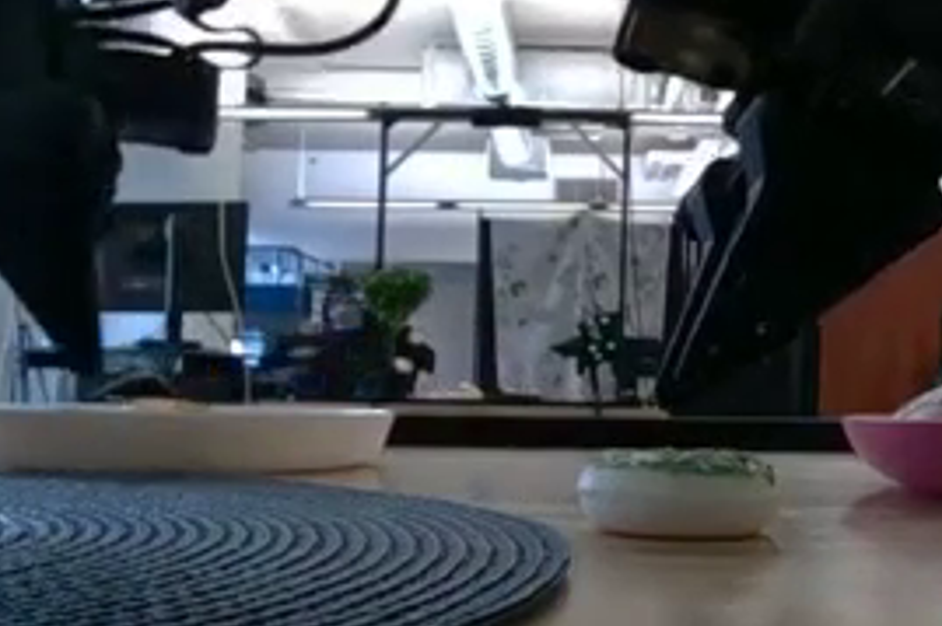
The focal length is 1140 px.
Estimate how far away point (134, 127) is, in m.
0.50
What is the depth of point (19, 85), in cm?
39.7
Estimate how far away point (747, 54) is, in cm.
34.9
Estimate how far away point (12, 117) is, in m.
0.39
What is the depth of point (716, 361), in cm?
30.4
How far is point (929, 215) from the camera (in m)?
0.29
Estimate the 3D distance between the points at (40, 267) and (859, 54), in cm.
32.2
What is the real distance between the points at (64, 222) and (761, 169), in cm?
29.3
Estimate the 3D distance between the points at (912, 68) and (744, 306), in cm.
7.4
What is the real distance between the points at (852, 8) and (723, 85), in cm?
11.5
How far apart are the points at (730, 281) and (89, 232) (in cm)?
27.7
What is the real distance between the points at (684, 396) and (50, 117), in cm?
24.1
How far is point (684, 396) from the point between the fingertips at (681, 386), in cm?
1.7
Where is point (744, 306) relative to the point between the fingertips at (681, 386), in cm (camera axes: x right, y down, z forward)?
1.5, -2.3, -1.9
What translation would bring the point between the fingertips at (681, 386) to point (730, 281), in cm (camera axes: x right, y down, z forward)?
1.1, -3.0, -1.9
